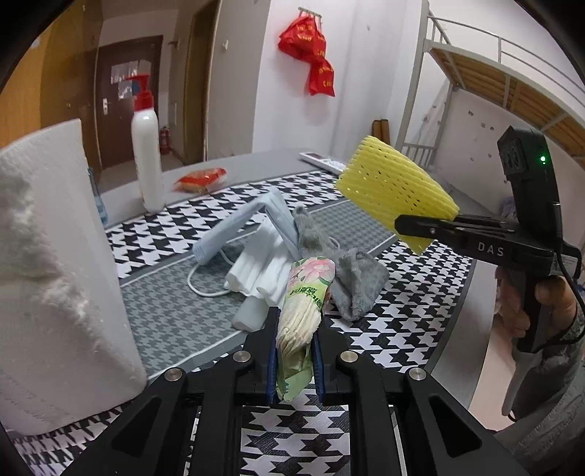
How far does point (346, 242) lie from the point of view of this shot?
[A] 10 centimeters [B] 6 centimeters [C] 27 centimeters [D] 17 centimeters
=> C
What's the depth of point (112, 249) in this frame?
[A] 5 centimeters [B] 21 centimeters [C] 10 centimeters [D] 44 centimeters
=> B
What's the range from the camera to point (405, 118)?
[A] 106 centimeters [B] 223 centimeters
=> A
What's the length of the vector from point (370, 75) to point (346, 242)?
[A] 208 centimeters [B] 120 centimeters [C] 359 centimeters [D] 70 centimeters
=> A
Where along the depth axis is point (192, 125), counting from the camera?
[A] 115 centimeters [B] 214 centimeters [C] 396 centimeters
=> B
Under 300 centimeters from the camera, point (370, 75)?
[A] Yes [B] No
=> A
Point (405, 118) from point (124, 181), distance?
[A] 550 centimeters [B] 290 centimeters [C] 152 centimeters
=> B
